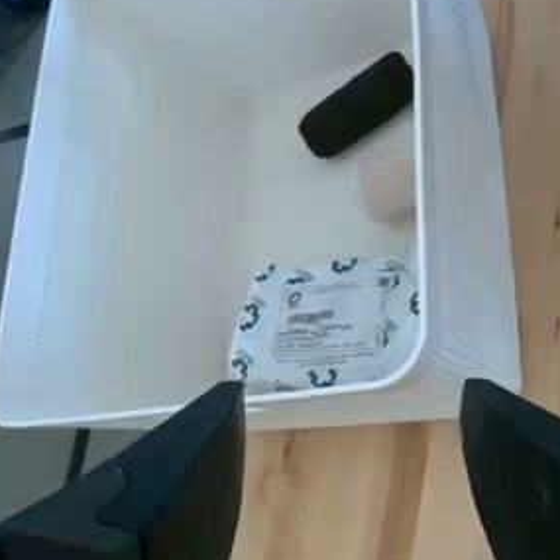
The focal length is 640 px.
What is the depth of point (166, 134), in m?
0.559
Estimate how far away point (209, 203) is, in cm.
58.6
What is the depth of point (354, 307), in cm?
47.1
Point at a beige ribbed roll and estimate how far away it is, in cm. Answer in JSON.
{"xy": [388, 177], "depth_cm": 52.5}
